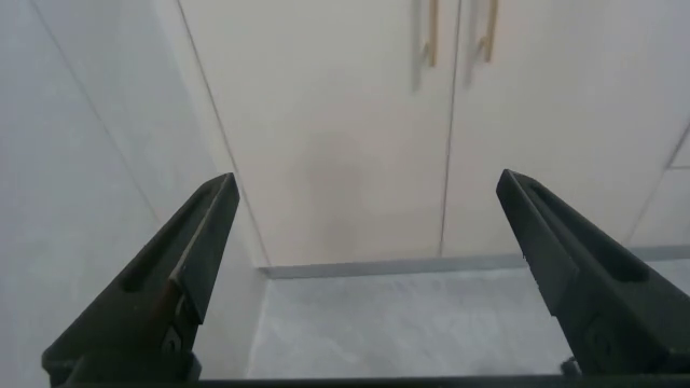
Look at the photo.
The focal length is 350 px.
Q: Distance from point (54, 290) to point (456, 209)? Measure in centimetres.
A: about 64.2 cm
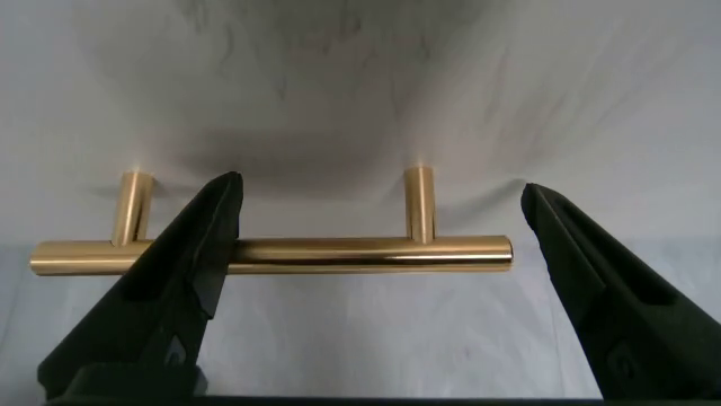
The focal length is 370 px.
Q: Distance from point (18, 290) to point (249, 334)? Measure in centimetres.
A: about 33.2 cm
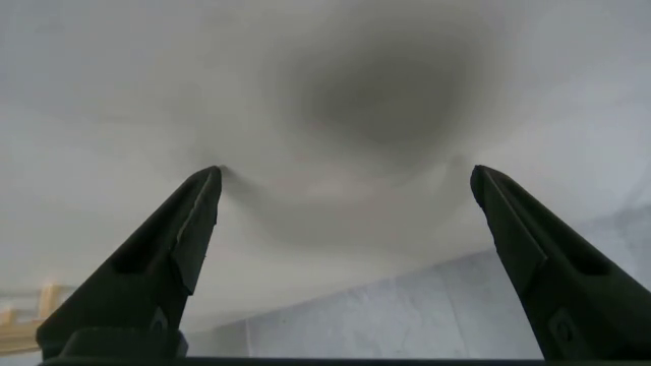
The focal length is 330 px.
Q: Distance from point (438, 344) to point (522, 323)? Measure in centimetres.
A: about 14.0 cm
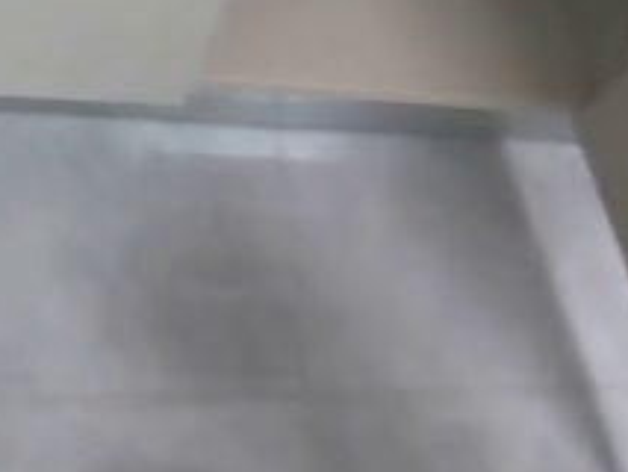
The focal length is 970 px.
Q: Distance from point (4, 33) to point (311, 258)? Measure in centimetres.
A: about 35.2 cm
